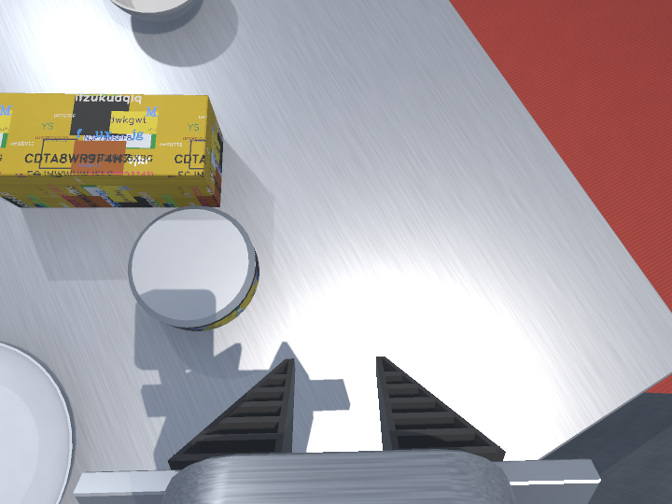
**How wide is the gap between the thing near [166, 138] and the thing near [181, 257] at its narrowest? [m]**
0.01 meters

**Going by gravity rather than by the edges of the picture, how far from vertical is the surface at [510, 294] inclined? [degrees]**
90 deg

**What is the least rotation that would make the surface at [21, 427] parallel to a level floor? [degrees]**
0 deg

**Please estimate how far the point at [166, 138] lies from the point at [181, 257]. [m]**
0.08 meters

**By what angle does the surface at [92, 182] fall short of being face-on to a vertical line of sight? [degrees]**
90 deg

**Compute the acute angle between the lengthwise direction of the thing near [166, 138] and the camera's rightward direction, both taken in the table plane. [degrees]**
1 deg

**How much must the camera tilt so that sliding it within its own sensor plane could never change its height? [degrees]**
16 deg

